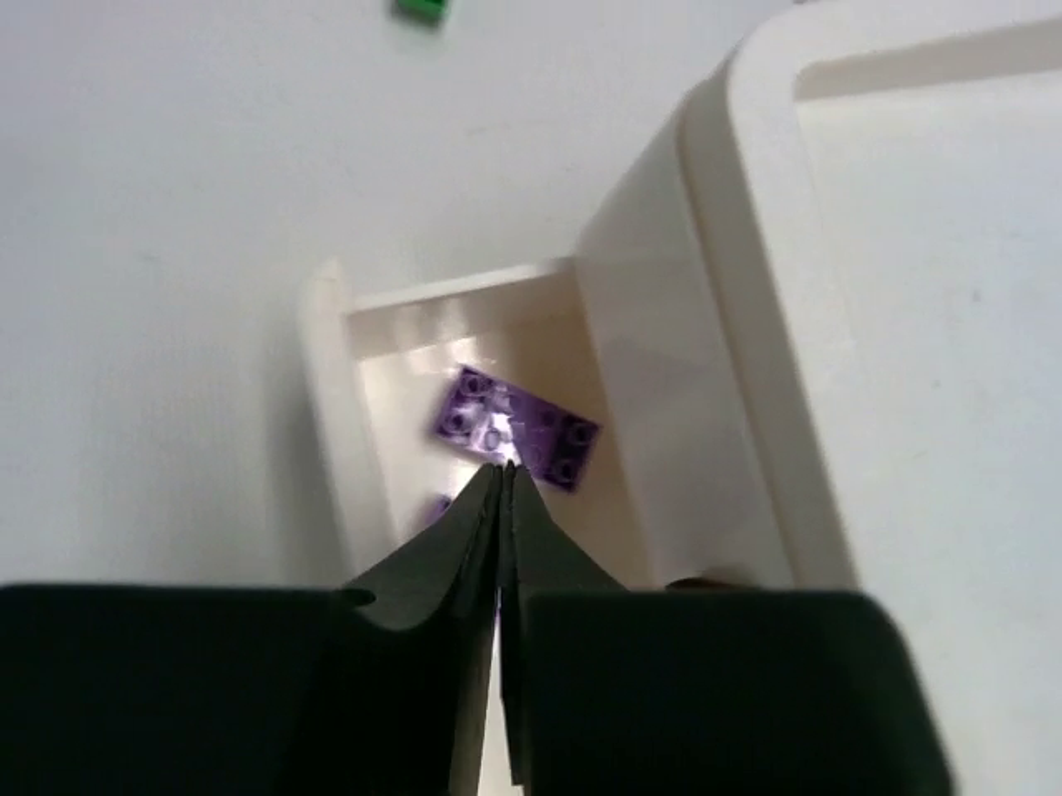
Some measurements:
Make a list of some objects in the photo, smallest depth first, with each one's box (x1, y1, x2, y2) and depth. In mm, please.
- white plastic box: [304, 0, 1062, 794], 135 mm
- purple toy brick: [435, 366, 599, 493], 271 mm

